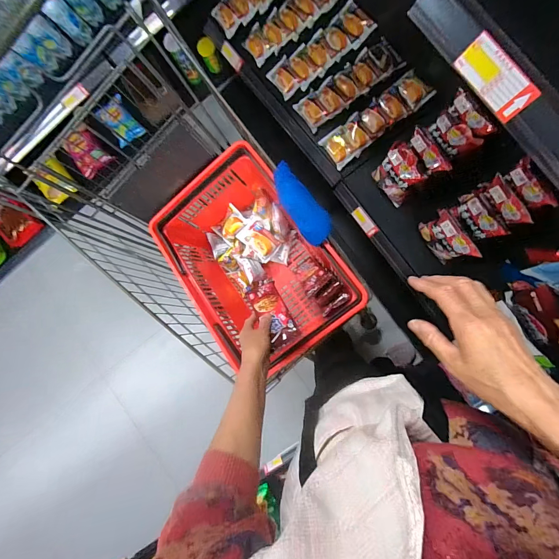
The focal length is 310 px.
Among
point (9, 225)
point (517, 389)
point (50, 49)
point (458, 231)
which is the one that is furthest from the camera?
point (9, 225)

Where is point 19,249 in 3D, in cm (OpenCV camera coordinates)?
(-116.3, -13.5, 137.2)

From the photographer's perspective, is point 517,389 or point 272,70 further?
point 272,70

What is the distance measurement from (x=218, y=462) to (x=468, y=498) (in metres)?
0.272

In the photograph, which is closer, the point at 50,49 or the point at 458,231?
the point at 458,231

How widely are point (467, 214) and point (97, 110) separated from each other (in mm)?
1358

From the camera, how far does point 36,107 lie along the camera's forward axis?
105.7 cm

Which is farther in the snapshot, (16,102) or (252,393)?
(16,102)

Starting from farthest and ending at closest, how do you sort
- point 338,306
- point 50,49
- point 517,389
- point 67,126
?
point 67,126 > point 50,49 > point 338,306 > point 517,389

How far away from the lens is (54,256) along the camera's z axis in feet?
4.773

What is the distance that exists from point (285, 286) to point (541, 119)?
2.125ft

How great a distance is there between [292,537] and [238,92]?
1437 mm

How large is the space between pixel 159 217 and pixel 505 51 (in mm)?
672

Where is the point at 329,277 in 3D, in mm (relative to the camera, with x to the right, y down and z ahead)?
(114, -5, 691)

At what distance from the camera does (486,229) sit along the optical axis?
0.734m

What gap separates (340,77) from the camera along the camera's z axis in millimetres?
877

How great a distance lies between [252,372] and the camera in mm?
489

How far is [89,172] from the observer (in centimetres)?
129.4

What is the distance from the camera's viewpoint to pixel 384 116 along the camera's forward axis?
85.4 cm

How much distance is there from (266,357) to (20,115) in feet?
3.980

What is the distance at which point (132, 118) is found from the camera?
1300 mm

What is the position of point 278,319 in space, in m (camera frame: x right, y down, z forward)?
(-0.002, 0.079, 0.603)

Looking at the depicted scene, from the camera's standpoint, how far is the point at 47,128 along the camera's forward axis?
3.633ft
